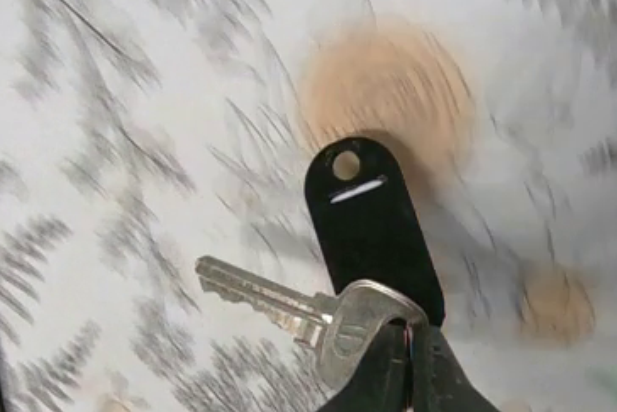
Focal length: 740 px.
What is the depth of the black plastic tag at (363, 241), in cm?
16.3
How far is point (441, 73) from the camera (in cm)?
15.5
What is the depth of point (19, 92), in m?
0.18
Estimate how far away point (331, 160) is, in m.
0.16
